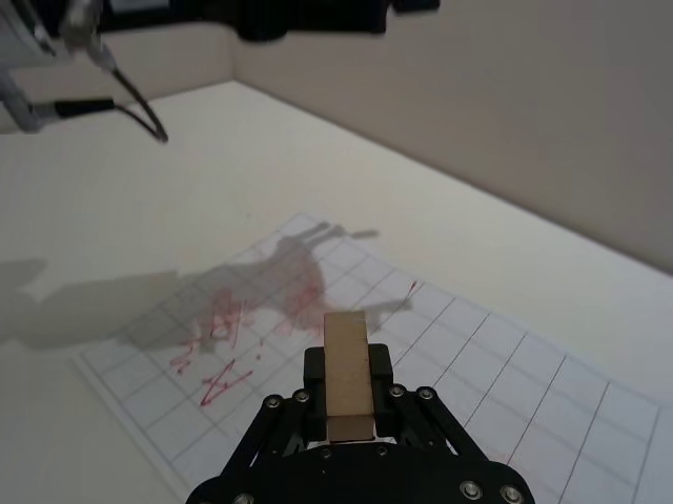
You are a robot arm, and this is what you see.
So how far is the surface at (506, 393) from the surface at (496, 218) in cm?
Answer: 17.8 cm
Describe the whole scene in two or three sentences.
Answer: A black robotic gripper holds a tan rectangular block above a white surface. Beneath it lies a sheet of white paper with a printed grid and some red scribbles, partly covered by shadows. A pale wall runs behind the surface, and dark equipment with a black cable shows at the top left.
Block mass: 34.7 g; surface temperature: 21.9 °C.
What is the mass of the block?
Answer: The block has a mass of 34.7 g.
Estimate, in the real 3D scene, the distance from the surface at (513, 147) to the point seen at (346, 363). In cm, please.
Answer: 30.4 cm
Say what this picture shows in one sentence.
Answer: A black gripper is holding a tan block over a sheet of gridded paper marked with red scribbles on a white surface.
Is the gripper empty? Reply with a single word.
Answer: No
